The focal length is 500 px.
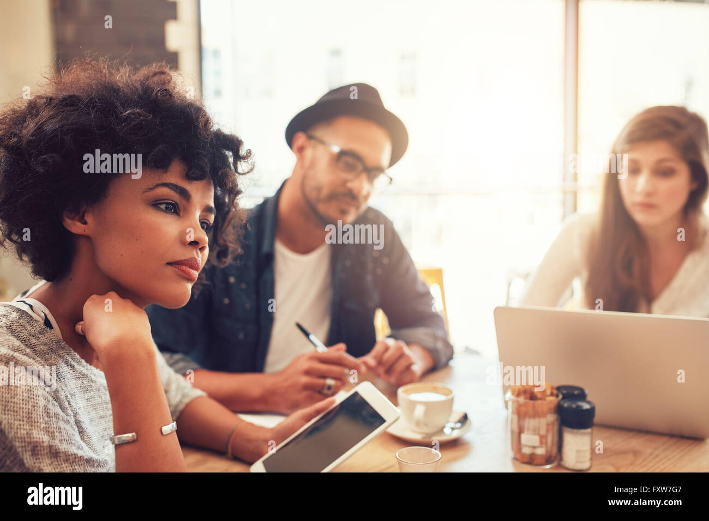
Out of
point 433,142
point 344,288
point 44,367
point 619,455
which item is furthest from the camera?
point 433,142

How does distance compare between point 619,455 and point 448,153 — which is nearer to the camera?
point 619,455

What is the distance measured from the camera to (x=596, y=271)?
176 cm

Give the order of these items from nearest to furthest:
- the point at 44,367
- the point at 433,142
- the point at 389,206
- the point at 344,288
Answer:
1. the point at 44,367
2. the point at 344,288
3. the point at 389,206
4. the point at 433,142

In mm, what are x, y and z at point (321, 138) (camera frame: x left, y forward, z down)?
(107, 1622, -396)

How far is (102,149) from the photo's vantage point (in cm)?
74

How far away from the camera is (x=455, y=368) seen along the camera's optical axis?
146 cm

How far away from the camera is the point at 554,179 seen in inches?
151

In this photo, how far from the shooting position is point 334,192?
1.60 meters

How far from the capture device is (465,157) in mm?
4441

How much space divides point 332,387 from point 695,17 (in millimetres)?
4165

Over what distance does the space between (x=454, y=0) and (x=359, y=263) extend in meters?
3.21

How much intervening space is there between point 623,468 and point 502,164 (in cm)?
364

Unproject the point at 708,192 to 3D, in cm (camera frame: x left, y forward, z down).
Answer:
(-119, 168, -23)

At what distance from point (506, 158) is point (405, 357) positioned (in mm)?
3308

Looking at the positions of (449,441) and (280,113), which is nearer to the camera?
(449,441)

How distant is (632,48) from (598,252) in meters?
2.80

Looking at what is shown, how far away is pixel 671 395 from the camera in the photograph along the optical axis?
936mm

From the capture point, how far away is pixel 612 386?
3.21ft

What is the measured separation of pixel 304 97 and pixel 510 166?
73.9 inches

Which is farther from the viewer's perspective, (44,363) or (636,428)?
(636,428)

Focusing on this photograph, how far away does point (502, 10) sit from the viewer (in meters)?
3.99

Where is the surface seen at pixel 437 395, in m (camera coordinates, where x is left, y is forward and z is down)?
(-0.17, 1.02, 0.28)
